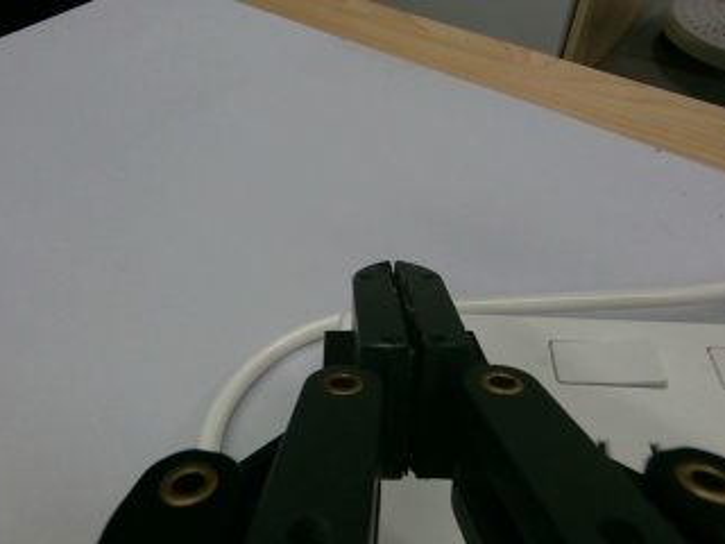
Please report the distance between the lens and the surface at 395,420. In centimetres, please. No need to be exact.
8

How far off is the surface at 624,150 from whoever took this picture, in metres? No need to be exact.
0.24

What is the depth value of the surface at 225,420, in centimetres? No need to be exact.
15

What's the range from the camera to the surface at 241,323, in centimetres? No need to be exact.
18

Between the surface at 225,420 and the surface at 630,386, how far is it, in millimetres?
118

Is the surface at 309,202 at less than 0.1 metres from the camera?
nope

